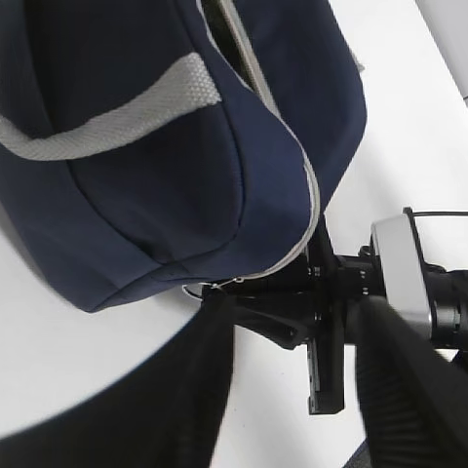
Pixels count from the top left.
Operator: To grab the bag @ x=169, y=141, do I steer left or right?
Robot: That's left.
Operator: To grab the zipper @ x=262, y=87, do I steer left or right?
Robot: That's left.
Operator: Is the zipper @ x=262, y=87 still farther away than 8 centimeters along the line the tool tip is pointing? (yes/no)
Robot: yes
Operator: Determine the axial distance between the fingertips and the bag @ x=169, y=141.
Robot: 95 millimeters ahead.
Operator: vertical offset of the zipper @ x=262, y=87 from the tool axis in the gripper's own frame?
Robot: It's 45 millimeters up.
